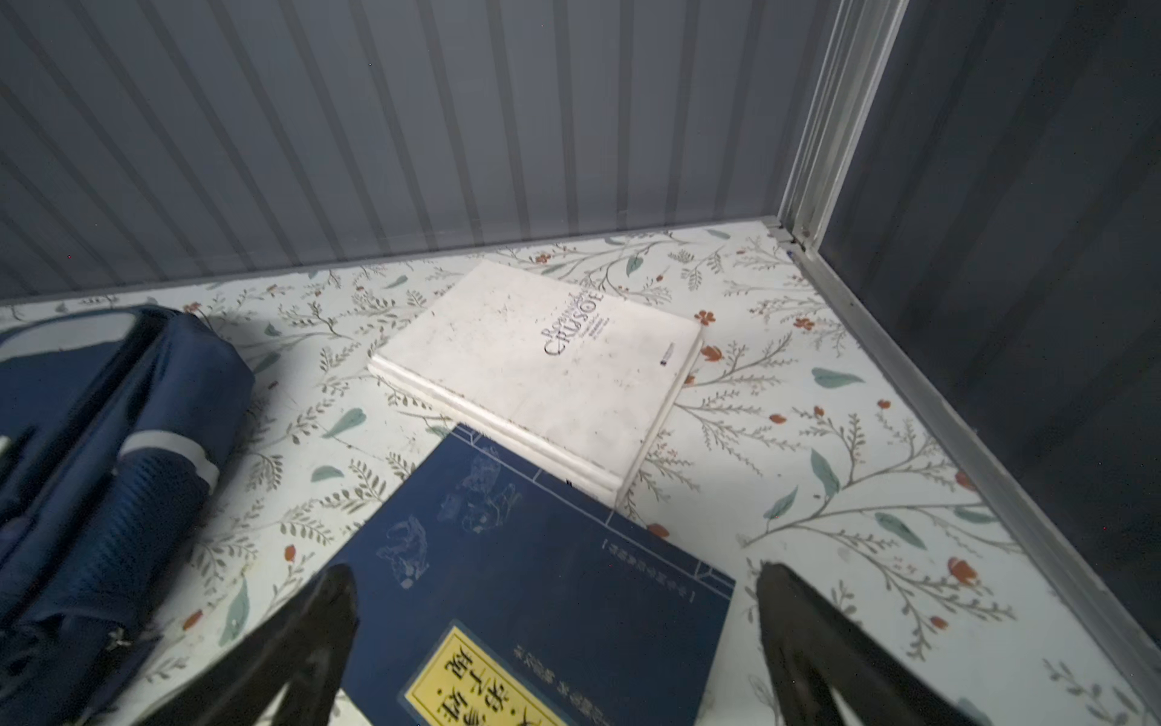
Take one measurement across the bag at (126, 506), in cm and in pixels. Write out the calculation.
Physical span ~ 23.7 cm
Opposite edges: (126, 309), (126, 682)
Span in pixels = 682 - 309 = 373 px
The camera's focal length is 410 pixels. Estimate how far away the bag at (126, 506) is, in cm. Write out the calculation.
Distance = focal length * physical span / span in pixels = 410 * 23.7 / 373 = 26.1 cm
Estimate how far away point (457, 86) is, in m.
0.382
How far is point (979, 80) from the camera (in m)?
0.269
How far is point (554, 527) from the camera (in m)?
0.225
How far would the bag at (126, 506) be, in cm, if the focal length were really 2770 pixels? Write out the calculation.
Distance = focal length * physical span / span in pixels = 2770 * 23.7 / 373 = 176.0 cm
